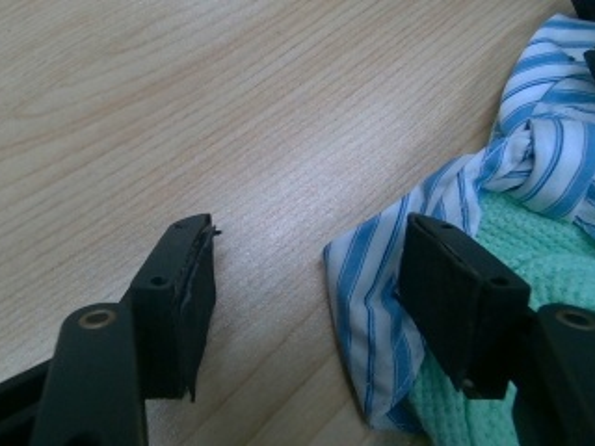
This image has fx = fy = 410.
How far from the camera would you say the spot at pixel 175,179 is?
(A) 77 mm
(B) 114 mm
(B) 114 mm
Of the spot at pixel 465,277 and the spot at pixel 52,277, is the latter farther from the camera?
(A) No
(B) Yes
(B) Yes
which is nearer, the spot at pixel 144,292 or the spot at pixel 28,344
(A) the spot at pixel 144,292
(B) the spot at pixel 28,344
(A) the spot at pixel 144,292
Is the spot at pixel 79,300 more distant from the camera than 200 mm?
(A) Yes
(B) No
(B) No
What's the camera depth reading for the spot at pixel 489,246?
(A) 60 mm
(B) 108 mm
(B) 108 mm
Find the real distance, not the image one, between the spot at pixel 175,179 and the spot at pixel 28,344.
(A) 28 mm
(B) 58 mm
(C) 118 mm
(B) 58 mm
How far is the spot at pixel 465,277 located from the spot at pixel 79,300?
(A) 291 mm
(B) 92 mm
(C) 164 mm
(B) 92 mm
